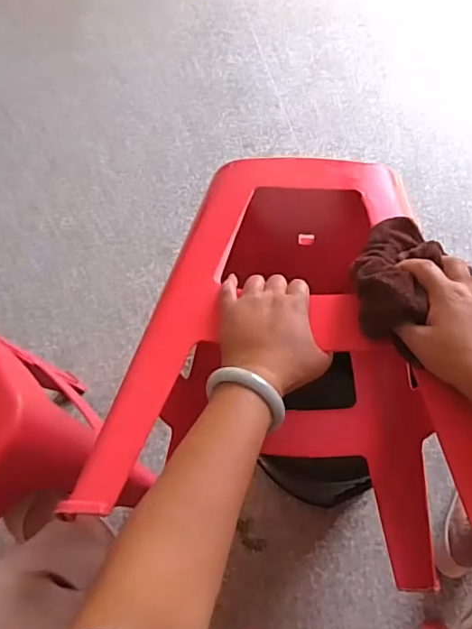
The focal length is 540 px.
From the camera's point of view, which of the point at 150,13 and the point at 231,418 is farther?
the point at 150,13

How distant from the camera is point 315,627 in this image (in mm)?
987

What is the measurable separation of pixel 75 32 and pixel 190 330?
1.803 metres

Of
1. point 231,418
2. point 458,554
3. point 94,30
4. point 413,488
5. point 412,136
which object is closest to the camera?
point 231,418

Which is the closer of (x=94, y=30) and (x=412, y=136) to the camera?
(x=412, y=136)

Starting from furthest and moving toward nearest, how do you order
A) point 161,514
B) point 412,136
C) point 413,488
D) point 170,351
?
1. point 412,136
2. point 413,488
3. point 170,351
4. point 161,514

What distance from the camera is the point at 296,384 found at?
19.77 inches

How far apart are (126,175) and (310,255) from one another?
917 millimetres

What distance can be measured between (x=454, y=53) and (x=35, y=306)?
5.104 feet

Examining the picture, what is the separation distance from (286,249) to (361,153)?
2.898 ft

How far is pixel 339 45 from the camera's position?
69.94 inches

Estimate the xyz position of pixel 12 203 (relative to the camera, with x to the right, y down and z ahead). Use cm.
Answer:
(-61.5, -31.8, 158.1)

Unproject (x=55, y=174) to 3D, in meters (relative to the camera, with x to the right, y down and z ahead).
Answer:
(-0.509, -0.409, 1.606)

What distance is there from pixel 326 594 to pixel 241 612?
0.517 ft

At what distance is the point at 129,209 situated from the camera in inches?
59.69

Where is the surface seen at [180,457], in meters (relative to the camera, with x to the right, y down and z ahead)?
(-0.038, 0.104, 0.411)

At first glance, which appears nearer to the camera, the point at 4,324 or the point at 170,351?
the point at 170,351

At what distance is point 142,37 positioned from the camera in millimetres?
1878

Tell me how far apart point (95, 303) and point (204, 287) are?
850 mm

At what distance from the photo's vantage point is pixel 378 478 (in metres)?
0.761

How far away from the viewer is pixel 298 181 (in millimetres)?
691

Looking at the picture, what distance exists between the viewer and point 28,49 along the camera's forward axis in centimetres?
195.0

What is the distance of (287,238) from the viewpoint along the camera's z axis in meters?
0.811
